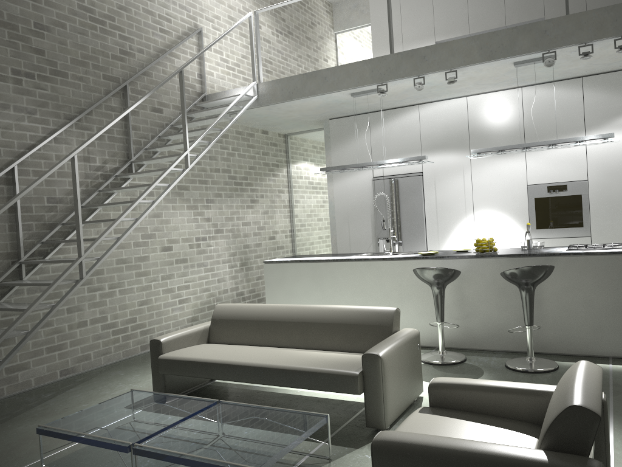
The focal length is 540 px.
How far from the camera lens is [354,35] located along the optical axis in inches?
443

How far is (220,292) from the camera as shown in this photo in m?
7.71

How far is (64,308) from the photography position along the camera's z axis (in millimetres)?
5506

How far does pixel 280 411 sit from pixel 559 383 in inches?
65.6

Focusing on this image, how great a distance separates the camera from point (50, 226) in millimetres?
5410

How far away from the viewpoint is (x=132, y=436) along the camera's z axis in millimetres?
3089

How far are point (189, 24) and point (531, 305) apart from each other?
5684 mm

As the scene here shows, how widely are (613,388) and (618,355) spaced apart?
2.97 feet

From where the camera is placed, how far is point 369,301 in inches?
239

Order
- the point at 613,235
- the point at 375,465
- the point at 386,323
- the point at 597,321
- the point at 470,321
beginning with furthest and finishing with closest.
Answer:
the point at 613,235
the point at 470,321
the point at 597,321
the point at 386,323
the point at 375,465

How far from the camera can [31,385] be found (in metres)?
5.16

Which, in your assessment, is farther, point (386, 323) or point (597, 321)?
point (597, 321)

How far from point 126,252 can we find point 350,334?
320 cm

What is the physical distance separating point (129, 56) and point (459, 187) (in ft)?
15.0

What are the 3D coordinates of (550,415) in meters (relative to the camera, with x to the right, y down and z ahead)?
(0.91, 0.69, 2.04)

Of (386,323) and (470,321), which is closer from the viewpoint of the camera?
(386,323)

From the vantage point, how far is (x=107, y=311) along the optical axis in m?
5.98

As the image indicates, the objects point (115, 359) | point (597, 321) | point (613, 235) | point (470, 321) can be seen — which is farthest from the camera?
point (613, 235)

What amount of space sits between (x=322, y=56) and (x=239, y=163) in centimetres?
389

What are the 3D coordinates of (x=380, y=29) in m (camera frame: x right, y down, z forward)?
(1.30, -3.81, 10.07)

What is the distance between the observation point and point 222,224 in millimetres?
7811

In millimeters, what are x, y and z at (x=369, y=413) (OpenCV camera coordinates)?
(388, 1188, 3566)

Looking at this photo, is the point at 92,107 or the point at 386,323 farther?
the point at 92,107
